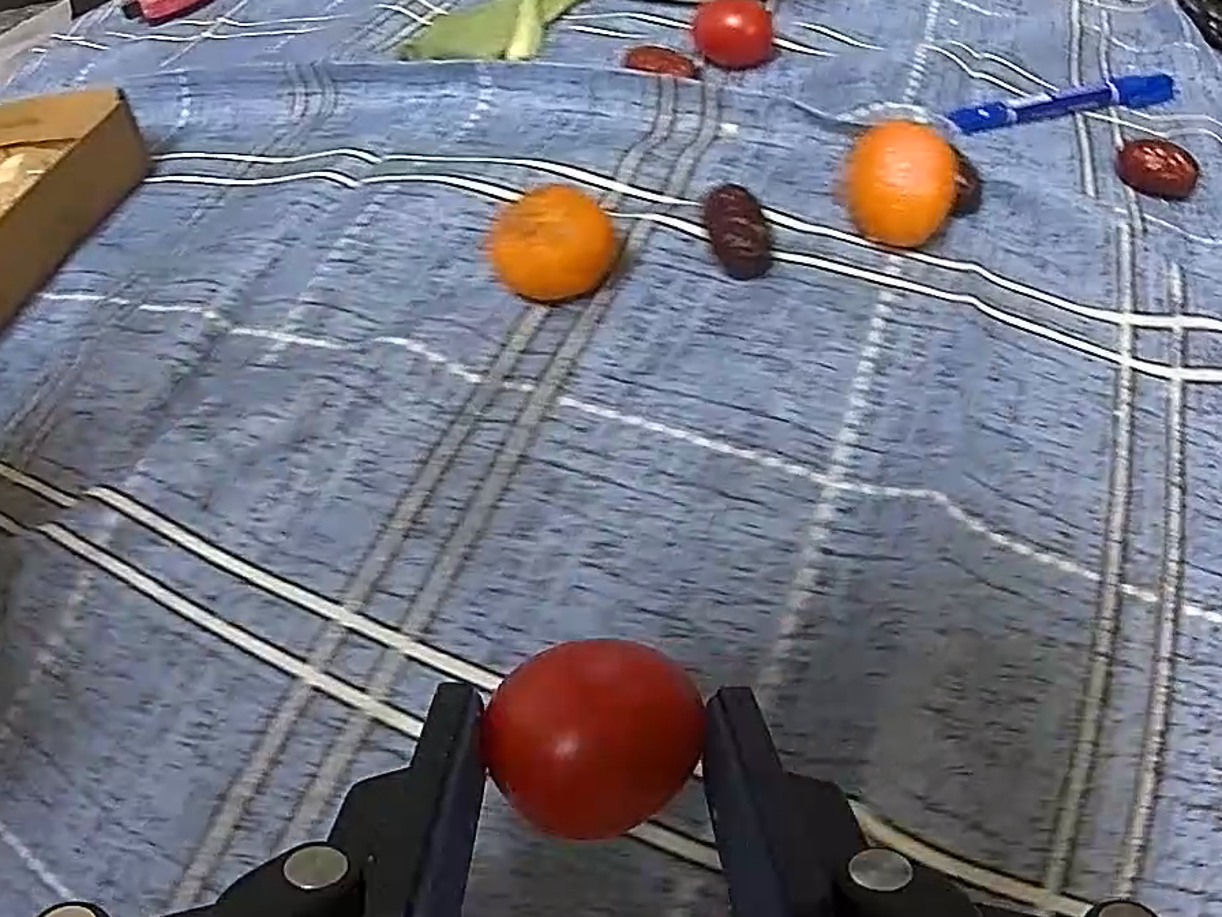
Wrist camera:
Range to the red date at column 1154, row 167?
0.221m.
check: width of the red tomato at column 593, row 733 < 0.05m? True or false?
True.
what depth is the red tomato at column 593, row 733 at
0.106m.
